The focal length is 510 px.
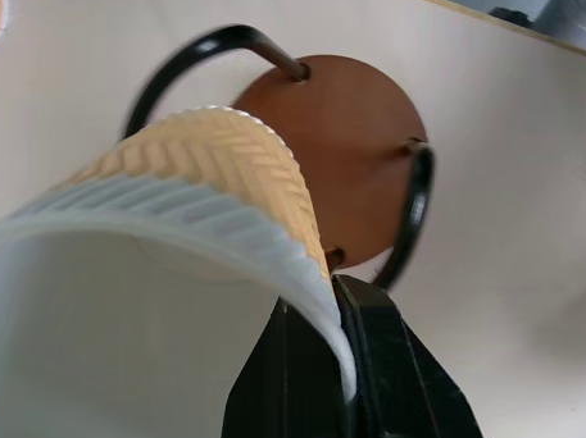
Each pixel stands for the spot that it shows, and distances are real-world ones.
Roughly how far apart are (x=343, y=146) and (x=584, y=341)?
0.166 m

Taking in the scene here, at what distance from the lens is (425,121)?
0.823 ft

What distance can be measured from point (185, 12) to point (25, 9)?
0.088m

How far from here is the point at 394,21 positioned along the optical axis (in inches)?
9.65

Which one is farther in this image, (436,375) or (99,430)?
(99,430)

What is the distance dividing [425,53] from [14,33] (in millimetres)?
213

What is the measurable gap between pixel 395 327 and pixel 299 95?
0.199 meters

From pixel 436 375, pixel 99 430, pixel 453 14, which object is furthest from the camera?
pixel 453 14

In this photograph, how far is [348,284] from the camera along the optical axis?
0.080 m

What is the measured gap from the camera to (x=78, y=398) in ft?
0.288

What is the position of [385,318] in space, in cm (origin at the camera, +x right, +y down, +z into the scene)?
(1.3, 1.4, 7.0)

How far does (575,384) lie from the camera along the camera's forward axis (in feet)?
0.901

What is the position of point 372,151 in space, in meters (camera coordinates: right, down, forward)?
(0.039, -0.032, 0.251)

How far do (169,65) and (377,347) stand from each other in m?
0.102

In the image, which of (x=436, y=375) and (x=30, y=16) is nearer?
(x=436, y=375)

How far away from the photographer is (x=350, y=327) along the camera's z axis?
0.225 feet

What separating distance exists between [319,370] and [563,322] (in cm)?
25.0

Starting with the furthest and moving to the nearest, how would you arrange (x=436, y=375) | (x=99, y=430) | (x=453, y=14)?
1. (x=453, y=14)
2. (x=99, y=430)
3. (x=436, y=375)

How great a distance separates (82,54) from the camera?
26.6 centimetres

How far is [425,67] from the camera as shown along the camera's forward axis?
0.247m

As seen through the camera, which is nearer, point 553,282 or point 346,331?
point 346,331

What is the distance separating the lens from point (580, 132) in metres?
0.249

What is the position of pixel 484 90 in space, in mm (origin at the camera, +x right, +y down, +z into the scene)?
(91, -61, 247)
